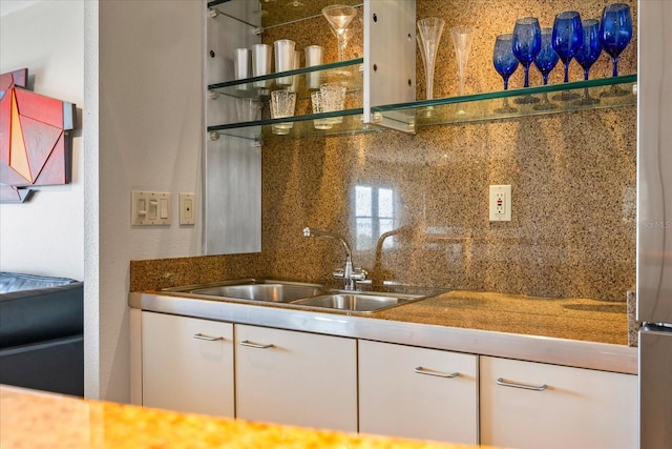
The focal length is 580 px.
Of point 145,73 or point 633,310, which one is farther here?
point 145,73

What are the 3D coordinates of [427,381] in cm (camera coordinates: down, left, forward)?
(38, -22, 142)

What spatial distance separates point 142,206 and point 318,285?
2.34 feet

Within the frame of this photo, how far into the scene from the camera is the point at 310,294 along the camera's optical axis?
223 centimetres

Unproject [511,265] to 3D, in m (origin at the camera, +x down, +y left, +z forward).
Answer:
(0.14, -0.58, 1.93)

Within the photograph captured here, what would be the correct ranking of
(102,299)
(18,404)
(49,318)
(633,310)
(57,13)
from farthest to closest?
(57,13)
(49,318)
(102,299)
(633,310)
(18,404)

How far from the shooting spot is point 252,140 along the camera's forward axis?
2.51 metres

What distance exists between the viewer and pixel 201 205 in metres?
2.29

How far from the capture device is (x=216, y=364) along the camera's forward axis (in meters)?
1.82

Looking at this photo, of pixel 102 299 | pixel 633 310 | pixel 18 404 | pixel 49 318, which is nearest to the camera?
pixel 18 404

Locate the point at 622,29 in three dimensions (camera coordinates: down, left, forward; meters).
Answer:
(-0.53, -0.78, 1.59)

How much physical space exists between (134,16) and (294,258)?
1.09m

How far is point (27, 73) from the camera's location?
364 cm

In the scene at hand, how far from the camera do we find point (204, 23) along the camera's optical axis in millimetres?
2316

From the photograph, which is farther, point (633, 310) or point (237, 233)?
point (237, 233)

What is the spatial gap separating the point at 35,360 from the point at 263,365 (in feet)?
3.47

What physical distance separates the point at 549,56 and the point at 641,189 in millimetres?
733

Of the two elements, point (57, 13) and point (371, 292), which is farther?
point (57, 13)

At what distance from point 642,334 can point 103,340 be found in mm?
1612

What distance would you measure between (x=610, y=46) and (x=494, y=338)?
0.90m

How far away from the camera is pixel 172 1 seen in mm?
2203

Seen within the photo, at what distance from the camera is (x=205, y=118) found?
2311 millimetres

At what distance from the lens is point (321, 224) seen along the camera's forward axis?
2361 mm
